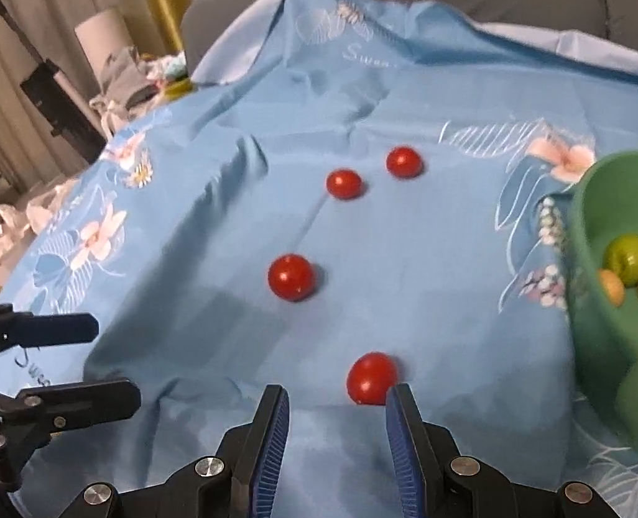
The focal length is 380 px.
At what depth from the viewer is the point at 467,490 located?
64 millimetres

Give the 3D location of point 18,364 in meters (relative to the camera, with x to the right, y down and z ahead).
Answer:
(-0.288, 0.090, 0.272)

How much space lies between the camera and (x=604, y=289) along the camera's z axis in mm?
117

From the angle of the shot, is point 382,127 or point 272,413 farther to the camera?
point 382,127

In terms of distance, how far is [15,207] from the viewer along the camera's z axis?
5.754 ft

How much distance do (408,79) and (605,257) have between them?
372 mm

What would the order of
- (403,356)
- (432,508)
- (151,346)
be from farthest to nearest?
1. (151,346)
2. (403,356)
3. (432,508)

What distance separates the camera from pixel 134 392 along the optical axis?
138mm

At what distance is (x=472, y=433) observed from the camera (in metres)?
0.141

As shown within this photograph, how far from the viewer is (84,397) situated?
0.401 ft

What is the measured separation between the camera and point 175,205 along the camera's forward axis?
361mm

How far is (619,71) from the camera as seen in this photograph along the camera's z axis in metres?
0.372

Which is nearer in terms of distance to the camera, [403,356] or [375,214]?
[403,356]

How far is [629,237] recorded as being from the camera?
186 mm

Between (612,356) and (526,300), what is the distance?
0.074 metres

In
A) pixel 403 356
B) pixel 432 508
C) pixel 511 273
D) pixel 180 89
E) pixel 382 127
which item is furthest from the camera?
pixel 180 89

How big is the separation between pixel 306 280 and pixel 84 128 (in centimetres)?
137.9

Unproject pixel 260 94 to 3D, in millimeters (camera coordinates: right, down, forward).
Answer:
(-87, -244, 524)

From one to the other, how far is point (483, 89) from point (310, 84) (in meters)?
0.221

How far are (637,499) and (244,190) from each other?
380mm

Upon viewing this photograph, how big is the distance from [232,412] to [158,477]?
2.28 inches

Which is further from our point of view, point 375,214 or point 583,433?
point 375,214

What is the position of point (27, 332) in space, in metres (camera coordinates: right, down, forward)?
(-0.169, 0.037, 0.171)
